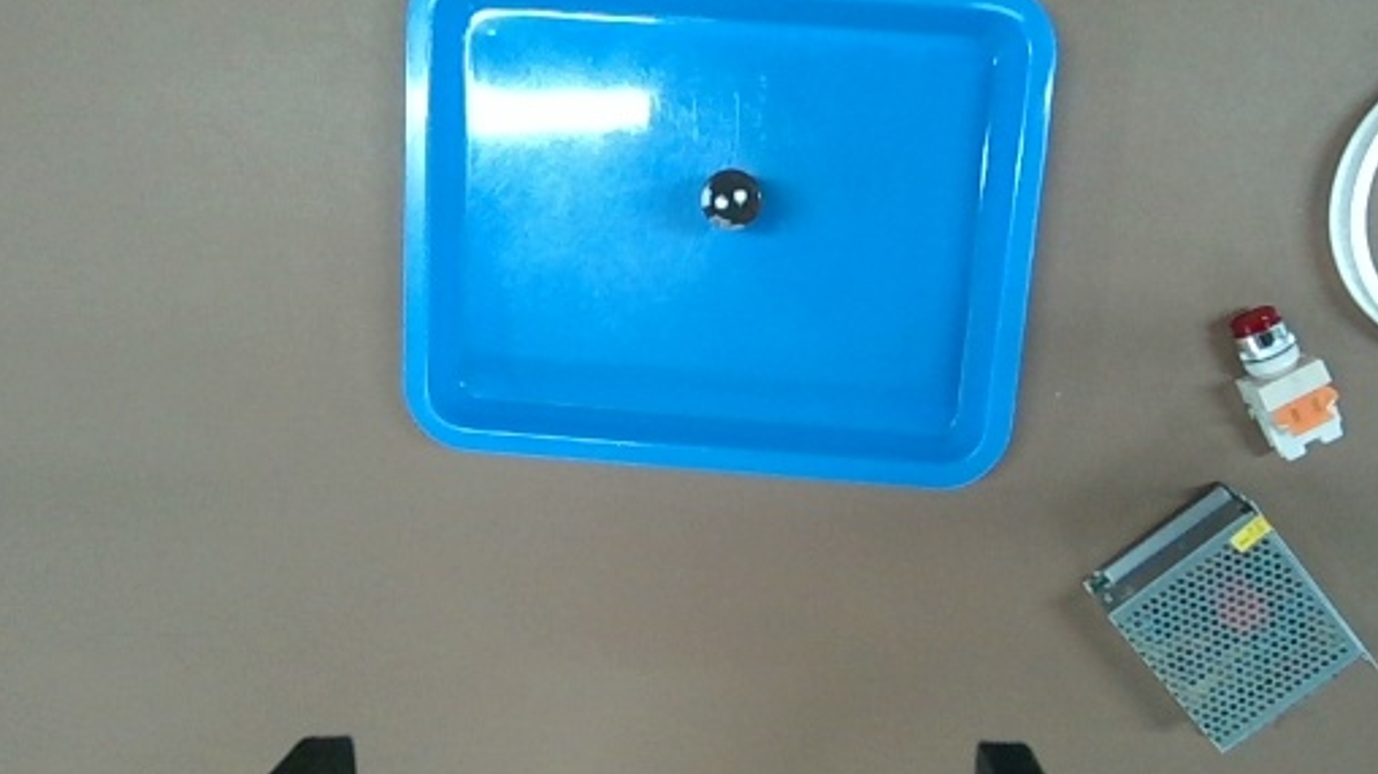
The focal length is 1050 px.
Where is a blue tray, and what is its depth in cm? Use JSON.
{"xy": [588, 317], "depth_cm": 59.2}
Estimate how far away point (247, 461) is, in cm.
61.8
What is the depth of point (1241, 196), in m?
0.566
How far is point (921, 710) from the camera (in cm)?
63.3
